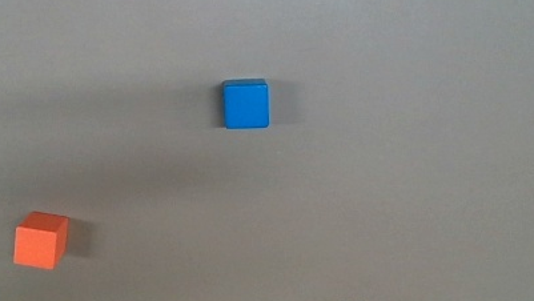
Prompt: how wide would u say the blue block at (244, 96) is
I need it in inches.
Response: Best guess: 1.9 in.

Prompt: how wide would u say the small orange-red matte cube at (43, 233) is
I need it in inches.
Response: Best guess: 2.3 in.

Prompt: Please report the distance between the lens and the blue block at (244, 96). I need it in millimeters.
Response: I'd say 576 mm.

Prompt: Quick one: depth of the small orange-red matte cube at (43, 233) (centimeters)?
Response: 61.6 cm or so.

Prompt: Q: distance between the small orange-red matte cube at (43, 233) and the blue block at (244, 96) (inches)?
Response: Best guess: 11.5 in.

